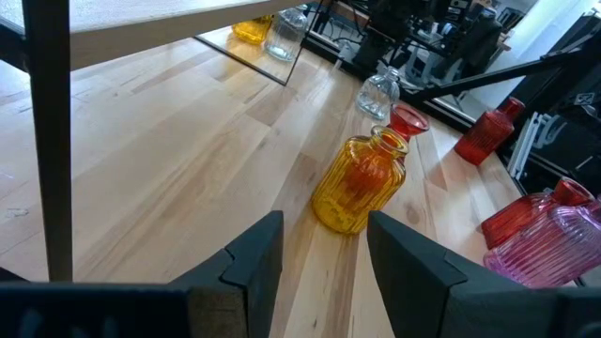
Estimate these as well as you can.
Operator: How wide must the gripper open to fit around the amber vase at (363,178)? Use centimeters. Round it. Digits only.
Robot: 6
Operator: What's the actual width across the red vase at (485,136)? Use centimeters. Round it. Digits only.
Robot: 6
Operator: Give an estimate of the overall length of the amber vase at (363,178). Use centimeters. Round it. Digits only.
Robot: 10
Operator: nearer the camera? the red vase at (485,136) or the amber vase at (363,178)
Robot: amber vase
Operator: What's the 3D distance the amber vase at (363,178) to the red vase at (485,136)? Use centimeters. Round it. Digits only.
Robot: 42
